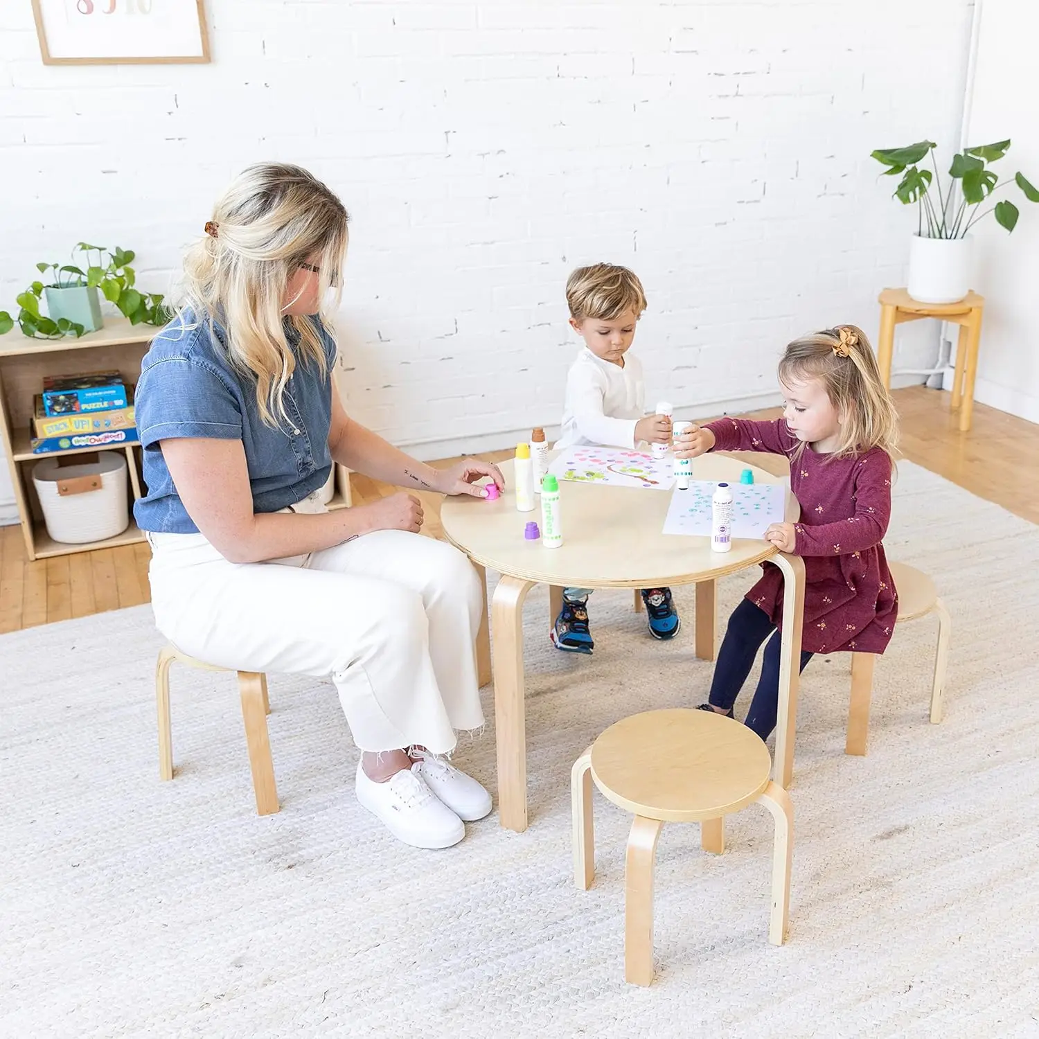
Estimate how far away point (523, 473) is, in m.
1.88
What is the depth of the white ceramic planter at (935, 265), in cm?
363.9
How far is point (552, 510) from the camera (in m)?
1.72
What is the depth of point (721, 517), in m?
1.68
